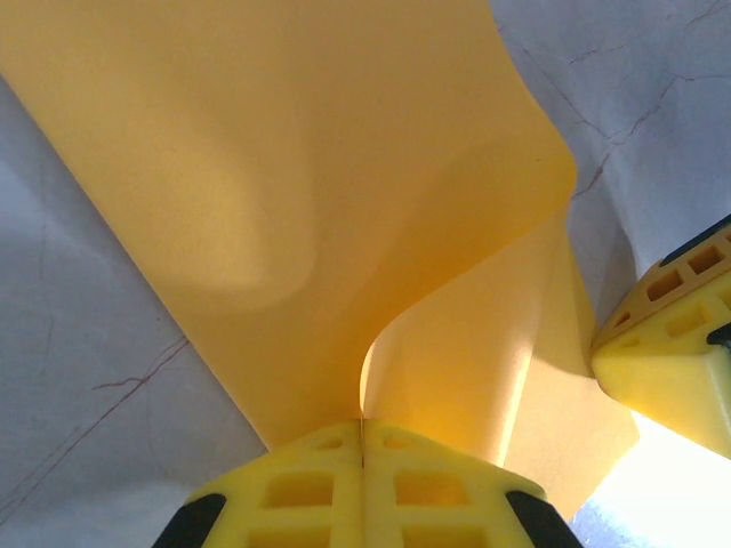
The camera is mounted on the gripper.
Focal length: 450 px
The image puts the point at (185, 43) at a depth of 7.7cm.
The image puts the point at (161, 174) at a depth of 7.7cm.
The image puts the point at (386, 445) at a depth of 8.0cm.
